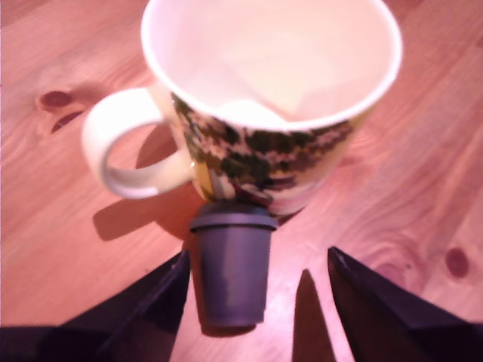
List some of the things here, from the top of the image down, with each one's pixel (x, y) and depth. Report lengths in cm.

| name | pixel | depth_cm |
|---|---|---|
| white patterned mug | [268, 96] | 18.2 |
| dark gray plastic cup | [234, 239] | 12.4 |

